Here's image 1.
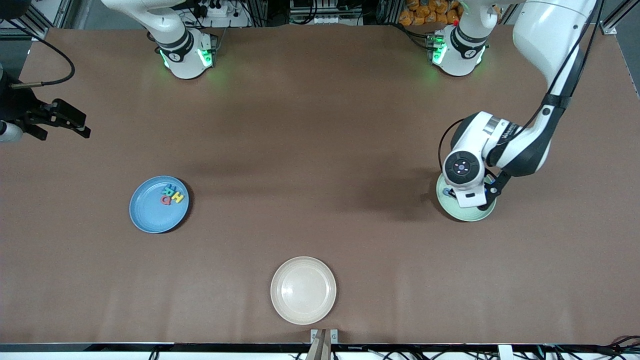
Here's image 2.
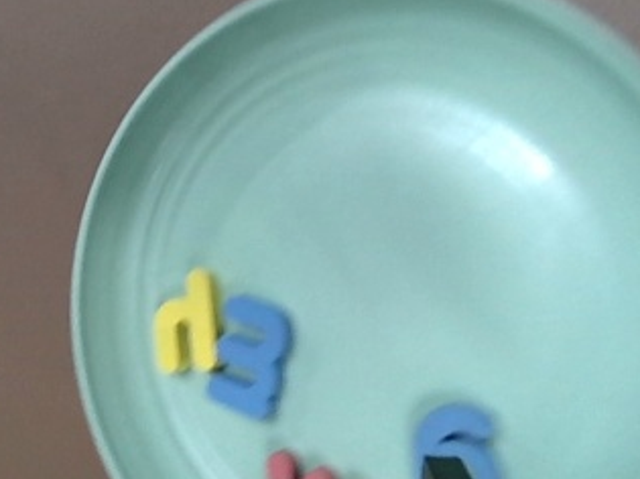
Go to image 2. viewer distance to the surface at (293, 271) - 26.0cm
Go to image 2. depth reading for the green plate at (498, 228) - 23.6cm
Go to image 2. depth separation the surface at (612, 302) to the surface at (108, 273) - 4.8cm
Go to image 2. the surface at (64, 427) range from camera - 29.8cm
